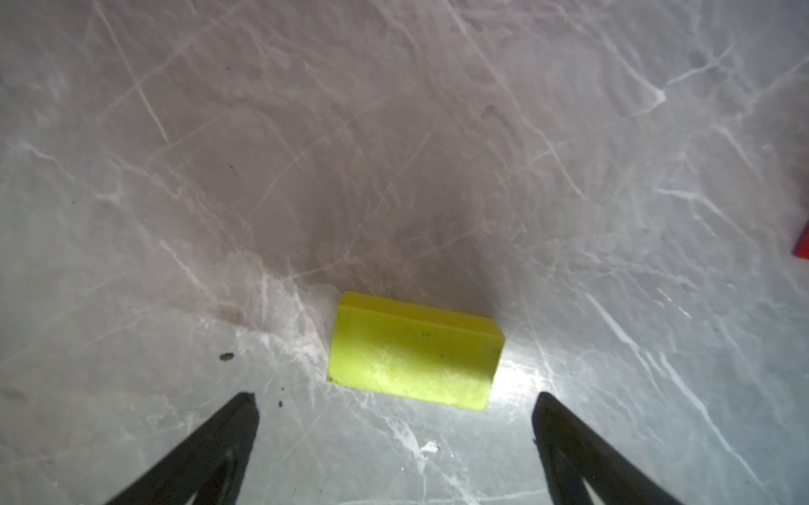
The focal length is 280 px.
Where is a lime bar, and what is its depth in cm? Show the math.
Position in the image: (405, 349)
Endpoints: (333, 336), (496, 367)
Size in pixels = √((496 − 333)² + (367 − 336)²) = 166 px
True size ≈ 5.9 cm
Distance = focal length × true size ÷ size in pixels = 280 × 5.9 ÷ 166 = 10.0 cm
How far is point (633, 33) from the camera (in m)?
0.089
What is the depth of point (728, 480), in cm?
12.7
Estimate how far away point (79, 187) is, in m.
0.107
